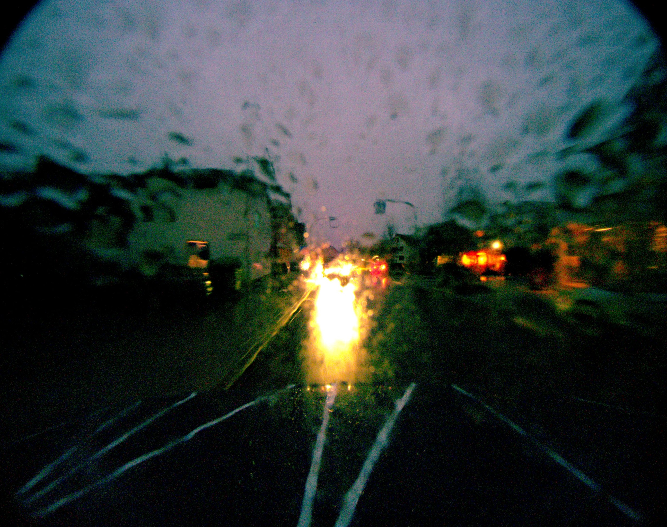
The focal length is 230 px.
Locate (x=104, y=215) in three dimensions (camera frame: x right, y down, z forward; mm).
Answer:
(-14555, -3191, 14802)

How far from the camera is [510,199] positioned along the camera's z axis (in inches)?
1640

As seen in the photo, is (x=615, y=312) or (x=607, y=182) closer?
(x=615, y=312)

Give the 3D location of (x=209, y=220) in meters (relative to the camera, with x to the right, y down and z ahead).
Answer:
(-7.97, -2.87, 14.87)

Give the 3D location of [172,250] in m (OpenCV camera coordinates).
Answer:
(-10.18, -0.96, 14.69)

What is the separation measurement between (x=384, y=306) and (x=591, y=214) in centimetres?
946

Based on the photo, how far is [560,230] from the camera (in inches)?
417

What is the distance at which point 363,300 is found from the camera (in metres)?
9.80

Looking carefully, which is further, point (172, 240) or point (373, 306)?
point (172, 240)

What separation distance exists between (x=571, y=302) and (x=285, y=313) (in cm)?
754

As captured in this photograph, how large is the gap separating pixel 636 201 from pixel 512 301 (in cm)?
550

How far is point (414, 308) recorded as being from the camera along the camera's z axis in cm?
806

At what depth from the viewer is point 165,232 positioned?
575 inches

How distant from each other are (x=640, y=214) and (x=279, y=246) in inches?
1015

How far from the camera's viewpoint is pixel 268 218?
22.1 meters

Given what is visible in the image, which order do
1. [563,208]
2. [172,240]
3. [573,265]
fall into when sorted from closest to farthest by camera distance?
[563,208] < [573,265] < [172,240]

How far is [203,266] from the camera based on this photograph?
32.8 ft

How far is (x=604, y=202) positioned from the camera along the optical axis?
931 centimetres

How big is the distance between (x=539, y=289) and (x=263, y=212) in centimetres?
1871

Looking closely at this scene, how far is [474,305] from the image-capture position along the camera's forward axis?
28.7ft

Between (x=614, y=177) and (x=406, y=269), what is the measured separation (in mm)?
22557

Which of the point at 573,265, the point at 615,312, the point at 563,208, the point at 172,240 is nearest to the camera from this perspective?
the point at 615,312

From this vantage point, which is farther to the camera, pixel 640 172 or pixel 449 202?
pixel 449 202
